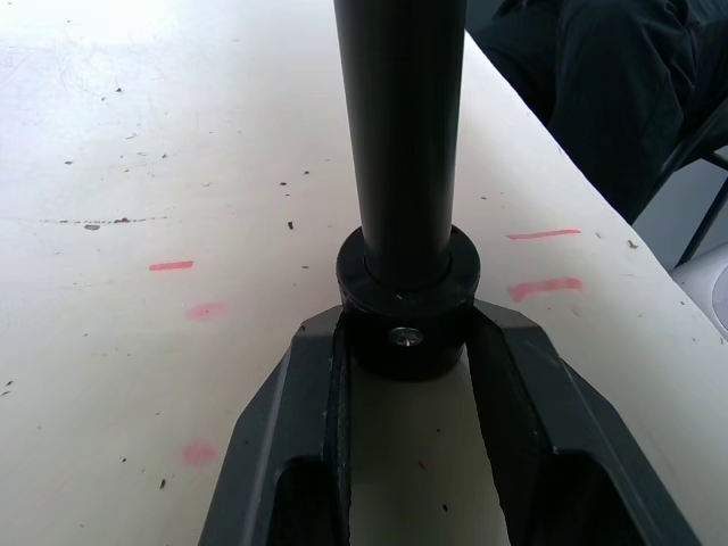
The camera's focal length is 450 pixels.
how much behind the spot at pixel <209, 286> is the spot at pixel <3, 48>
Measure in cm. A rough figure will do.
8 cm
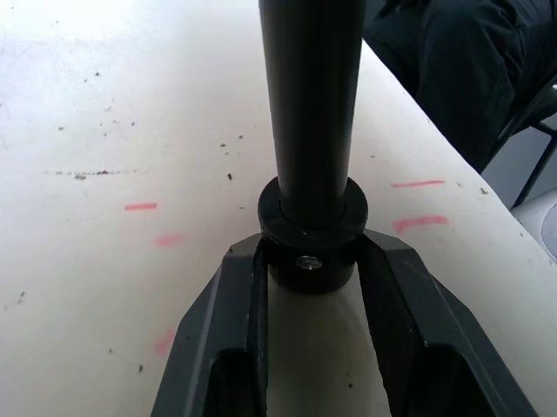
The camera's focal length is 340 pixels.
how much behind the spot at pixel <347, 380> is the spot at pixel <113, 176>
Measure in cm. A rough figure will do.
5 cm
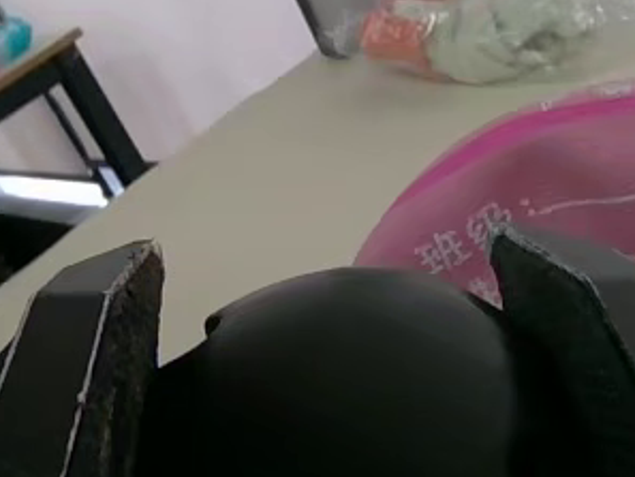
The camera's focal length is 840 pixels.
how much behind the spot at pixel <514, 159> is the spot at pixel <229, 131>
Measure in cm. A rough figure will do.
59 cm
